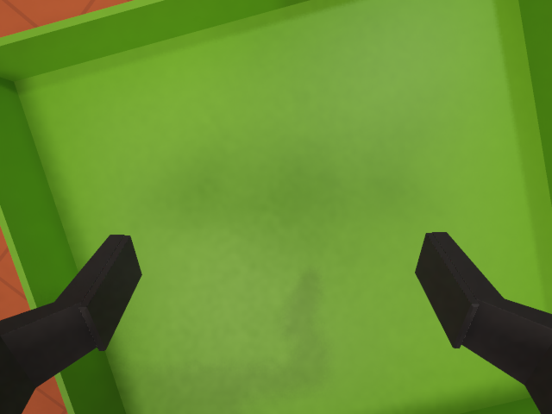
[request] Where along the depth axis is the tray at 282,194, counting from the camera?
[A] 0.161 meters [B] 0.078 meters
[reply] A
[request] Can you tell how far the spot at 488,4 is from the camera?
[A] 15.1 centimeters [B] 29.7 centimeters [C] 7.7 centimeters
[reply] A
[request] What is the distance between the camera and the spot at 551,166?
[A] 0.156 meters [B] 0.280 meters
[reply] A
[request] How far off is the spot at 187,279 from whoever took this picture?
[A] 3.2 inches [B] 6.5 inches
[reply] B
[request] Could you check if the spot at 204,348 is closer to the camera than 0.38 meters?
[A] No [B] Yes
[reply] B
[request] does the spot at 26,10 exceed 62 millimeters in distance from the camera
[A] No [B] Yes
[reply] B
